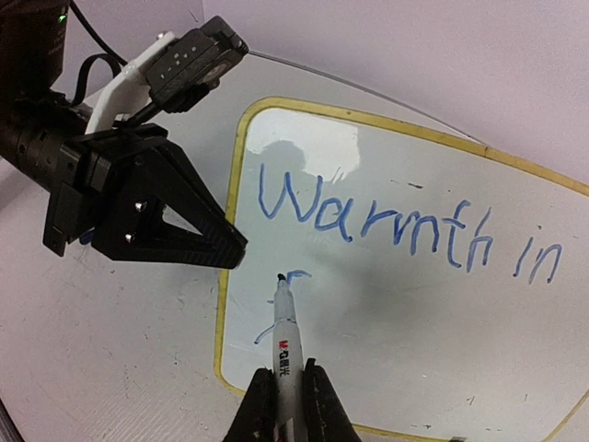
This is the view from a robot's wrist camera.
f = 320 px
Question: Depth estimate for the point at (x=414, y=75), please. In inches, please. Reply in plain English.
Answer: Relative to the camera, the point at (x=414, y=75) sits at a depth of 19.9 inches.

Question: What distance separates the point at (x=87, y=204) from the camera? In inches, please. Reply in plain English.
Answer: Seen from the camera, the point at (x=87, y=204) lies at a depth of 5.5 inches.

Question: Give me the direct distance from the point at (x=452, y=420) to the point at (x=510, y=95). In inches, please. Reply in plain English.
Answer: The distance separating the point at (x=452, y=420) and the point at (x=510, y=95) is roughly 19.1 inches.

